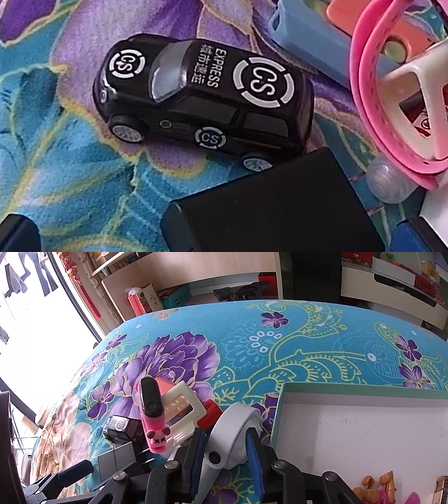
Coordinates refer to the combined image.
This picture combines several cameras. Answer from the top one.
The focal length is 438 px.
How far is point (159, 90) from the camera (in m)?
0.132
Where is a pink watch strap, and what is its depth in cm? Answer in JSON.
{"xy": [368, 81], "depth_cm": 13.6}
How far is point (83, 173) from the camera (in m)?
0.132
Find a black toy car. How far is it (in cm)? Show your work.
Location: (206, 96)
Endpoints: (97, 74), (311, 123)
Span in the image = sqrt((311 - 97)^2 + (123 - 74)^2) = 220 px
True span: about 6.9 cm
Depth = focal length * true span / span in the image = 438 * 6.9 / 220 = 13.7 cm
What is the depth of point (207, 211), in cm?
10.7
